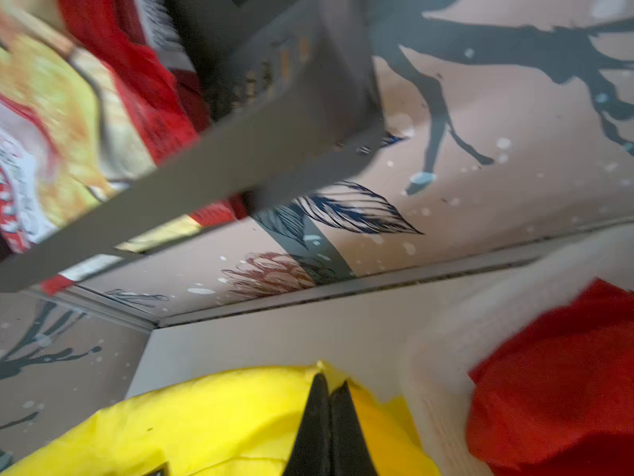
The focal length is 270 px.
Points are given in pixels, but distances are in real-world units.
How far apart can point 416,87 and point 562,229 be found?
0.968ft

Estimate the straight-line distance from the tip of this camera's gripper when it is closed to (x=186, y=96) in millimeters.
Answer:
159

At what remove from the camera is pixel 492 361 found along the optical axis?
10.78 inches

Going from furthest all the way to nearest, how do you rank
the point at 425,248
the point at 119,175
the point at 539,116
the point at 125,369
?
the point at 125,369, the point at 425,248, the point at 539,116, the point at 119,175

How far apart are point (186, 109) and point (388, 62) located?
177mm

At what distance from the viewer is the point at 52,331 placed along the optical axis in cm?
63.5

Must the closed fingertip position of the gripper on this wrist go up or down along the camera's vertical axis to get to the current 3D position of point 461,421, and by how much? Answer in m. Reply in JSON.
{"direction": "down", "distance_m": 0.131}

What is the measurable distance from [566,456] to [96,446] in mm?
366

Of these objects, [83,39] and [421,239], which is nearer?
[83,39]

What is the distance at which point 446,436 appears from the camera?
0.797ft

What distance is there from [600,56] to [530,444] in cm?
28.9

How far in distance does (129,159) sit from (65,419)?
779mm

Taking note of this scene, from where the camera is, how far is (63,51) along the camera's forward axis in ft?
0.428

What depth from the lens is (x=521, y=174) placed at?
0.301 meters

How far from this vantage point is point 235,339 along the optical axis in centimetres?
56.5

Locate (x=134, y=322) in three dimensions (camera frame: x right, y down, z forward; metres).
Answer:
(-0.497, 0.217, 0.761)

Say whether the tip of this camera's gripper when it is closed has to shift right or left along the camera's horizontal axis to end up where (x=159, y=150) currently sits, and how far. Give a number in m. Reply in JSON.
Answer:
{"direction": "left", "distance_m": 0.085}

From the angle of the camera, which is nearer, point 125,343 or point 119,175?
point 119,175

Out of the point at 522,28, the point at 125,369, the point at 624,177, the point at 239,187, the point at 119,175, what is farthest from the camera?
the point at 125,369

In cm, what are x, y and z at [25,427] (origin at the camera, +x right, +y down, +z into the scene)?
(-58.5, 35.7, 57.3)

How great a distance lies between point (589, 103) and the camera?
0.232m

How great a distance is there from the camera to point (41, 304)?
628mm

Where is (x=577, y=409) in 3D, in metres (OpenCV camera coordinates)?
(0.158, 0.097, 0.155)

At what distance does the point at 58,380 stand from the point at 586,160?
100.7cm

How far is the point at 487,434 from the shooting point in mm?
233

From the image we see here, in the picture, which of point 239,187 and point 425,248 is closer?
point 239,187

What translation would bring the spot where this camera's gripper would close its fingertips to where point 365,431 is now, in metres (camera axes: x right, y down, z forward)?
(0.023, 0.047, 0.048)
